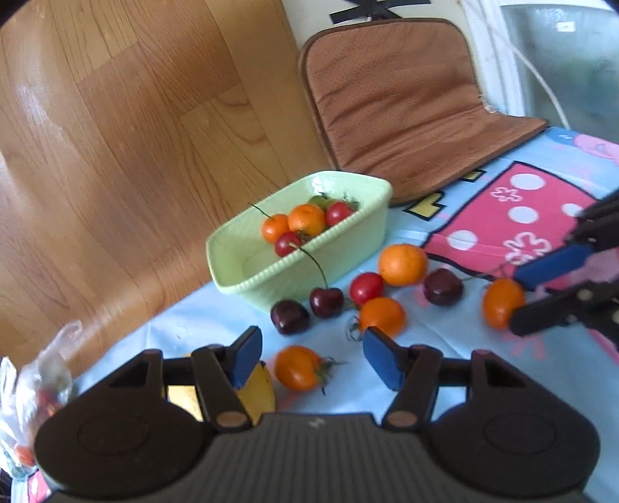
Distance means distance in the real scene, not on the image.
The spot at pixel (x=252, y=105) and the spot at pixel (x=334, y=141) sit about 0.125 m from each other.
The camera sees the spot at pixel (x=334, y=141) at a depth of 0.379 m.
Seen from the camera, the spot at pixel (x=555, y=254) lies at a depth of 0.130 m.
The straight-line distance between the spot at pixel (x=201, y=308) and the spot at pixel (x=177, y=279) is 0.095 m.
